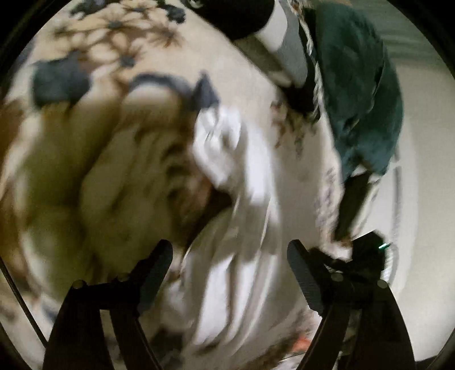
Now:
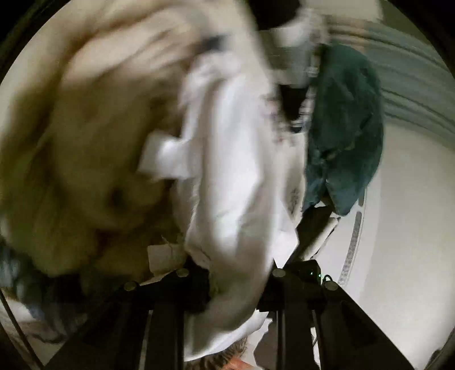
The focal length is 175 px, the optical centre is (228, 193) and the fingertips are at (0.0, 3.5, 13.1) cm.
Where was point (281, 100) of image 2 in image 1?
[286, 99]
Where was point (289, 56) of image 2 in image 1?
[280, 58]
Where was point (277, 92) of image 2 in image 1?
[281, 96]
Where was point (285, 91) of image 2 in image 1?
[290, 93]
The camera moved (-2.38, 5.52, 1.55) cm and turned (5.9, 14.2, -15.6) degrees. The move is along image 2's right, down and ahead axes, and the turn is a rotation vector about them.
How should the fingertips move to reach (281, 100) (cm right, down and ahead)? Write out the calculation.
Same point in image 1: (286, 99)
Lens distortion: too large to triangulate
Depth by eye: about 25.4 cm
Right of the camera: about 8.8 cm
Down from the camera: about -15.6 cm
Offset = (right, down, depth) - fingertips = (8.8, -15.6, 25.4) - (0.0, 3.5, 13.1) = (8.8, -19.1, 12.3) cm
Between the fingers? no
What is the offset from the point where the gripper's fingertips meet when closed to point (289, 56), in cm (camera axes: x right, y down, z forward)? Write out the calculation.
Same point in image 1: (280, 58)
Lens distortion: too large to triangulate
Depth by eye: about 17.5 cm
Right of the camera: about 8.4 cm
Down from the camera: about -18.9 cm
Offset = (right, down, depth) - fingertips = (8.4, -18.9, 17.5) - (0.0, 3.5, 13.1) = (8.4, -22.4, 4.4) cm
Between the fingers? no
